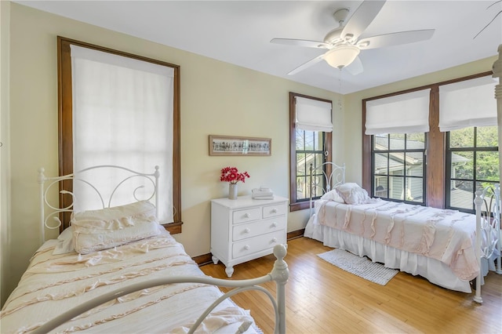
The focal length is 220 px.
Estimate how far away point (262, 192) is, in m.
2.78
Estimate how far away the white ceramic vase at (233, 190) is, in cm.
275.0
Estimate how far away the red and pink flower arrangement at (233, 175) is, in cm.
278.9
